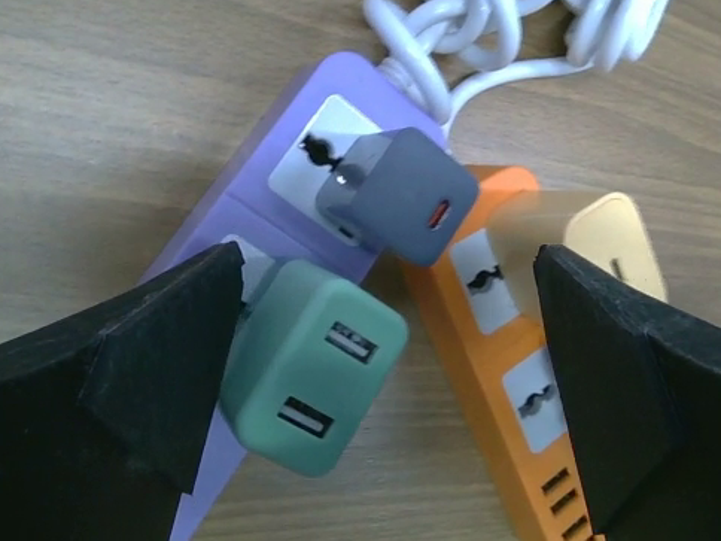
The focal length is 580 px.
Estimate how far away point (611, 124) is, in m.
0.26
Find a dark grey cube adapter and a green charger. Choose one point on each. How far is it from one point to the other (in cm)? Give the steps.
Dark grey cube adapter: at (396, 191), depth ≈ 14.3 cm
Green charger: at (316, 347), depth ≈ 12.8 cm
Offset across the image ≈ 3.8 cm
Depth offset = 14.3 - 12.8 = 1.5 cm
Straight-line distance = sqrt(offset across the image^2 + depth offset^2) = sqrt(3.8^2 + 1.5^2) = 4.1 cm
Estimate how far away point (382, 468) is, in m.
0.21
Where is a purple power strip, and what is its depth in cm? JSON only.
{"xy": [240, 206], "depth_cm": 15.3}
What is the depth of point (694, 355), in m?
0.08
